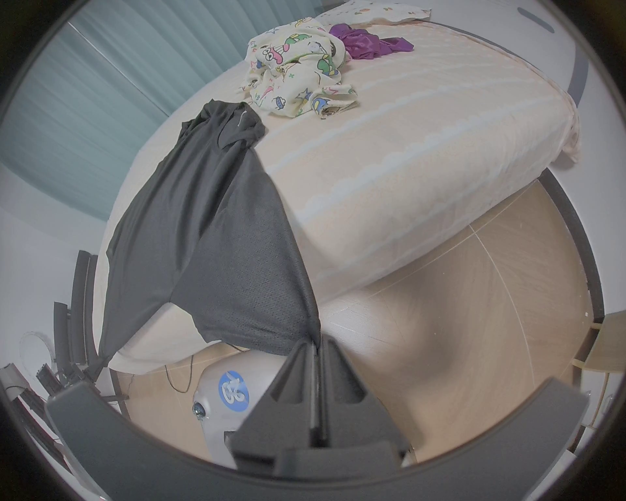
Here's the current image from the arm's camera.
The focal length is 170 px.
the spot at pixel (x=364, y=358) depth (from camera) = 45.5 cm
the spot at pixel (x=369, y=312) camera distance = 48.8 cm
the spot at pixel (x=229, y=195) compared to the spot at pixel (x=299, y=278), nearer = the spot at pixel (x=299, y=278)
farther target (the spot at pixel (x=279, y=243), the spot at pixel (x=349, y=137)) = the spot at pixel (x=349, y=137)
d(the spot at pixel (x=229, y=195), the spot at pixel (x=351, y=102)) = 19.1 cm
